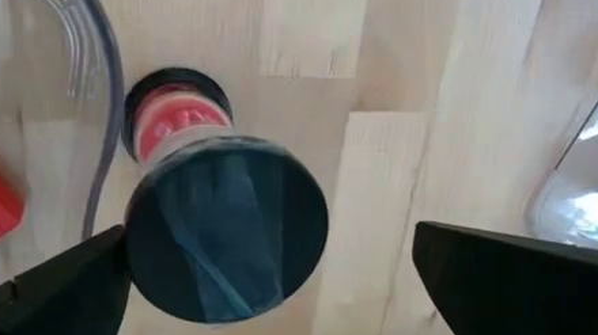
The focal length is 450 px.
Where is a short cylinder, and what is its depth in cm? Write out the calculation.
Position in the image: (223, 228)
Edges: (132, 195), (322, 195)
Size in the image = 322 - 132 = 190 px
Real size: about 4.1 cm
Distance from the camera = focal length * real size / size in the image = 450 * 4.1 / 190 = 9.7 cm
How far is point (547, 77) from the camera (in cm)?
22.9
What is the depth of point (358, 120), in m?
0.21
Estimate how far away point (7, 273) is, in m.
0.19
